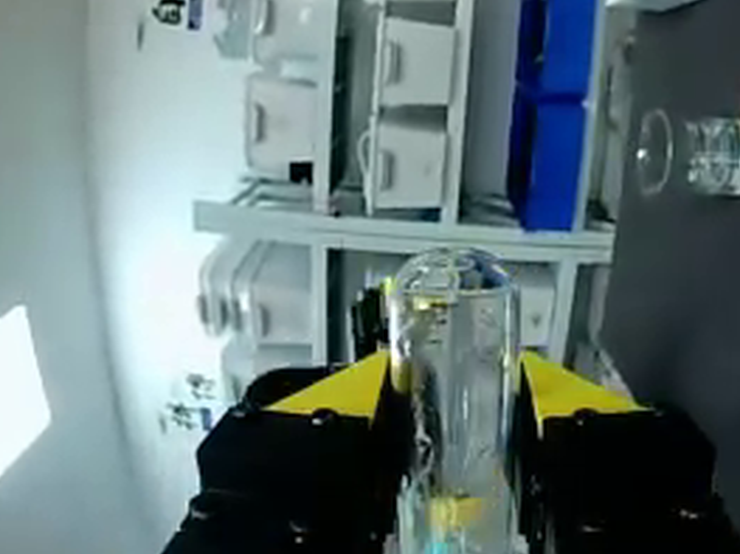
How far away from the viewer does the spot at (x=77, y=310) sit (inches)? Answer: Roughly 105.8 inches.
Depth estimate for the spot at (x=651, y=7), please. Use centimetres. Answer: Roughly 50.3 centimetres.
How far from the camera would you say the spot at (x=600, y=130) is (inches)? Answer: Roughly 78.3 inches.
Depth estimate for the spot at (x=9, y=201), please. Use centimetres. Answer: Roughly 208.7 centimetres.
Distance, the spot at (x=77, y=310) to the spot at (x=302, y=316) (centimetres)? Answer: Roughly 132.9 centimetres.
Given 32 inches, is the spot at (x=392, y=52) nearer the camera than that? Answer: No.
